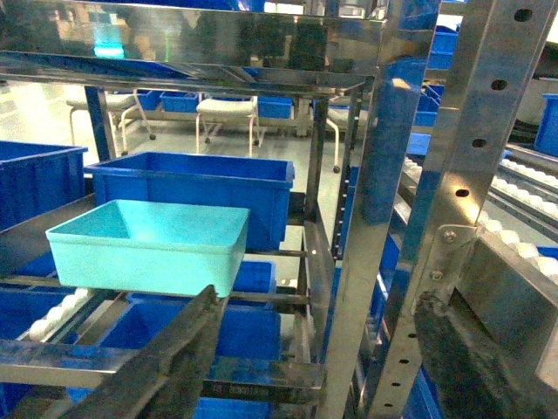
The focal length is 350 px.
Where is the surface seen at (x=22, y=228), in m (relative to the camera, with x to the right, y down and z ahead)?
(-0.567, 0.024, 0.754)

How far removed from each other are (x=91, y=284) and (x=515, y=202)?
2.710 feet

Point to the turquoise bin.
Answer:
[149, 245]

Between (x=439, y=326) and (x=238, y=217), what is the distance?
720 millimetres

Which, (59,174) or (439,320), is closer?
(439,320)

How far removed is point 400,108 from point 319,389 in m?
0.35

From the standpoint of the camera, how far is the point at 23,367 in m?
0.44

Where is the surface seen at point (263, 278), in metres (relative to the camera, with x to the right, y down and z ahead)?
(-0.075, 0.221, 1.255)

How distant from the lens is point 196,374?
0.258ft

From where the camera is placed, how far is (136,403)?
0.201ft

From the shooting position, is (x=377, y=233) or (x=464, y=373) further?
(x=377, y=233)

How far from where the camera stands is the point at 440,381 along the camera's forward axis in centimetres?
8.2

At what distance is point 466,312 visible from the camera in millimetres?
363

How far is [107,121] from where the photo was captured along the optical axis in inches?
41.13

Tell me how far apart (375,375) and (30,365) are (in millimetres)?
444

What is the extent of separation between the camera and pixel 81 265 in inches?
23.44

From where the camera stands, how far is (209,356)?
0.09 m

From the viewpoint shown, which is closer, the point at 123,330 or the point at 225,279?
the point at 225,279
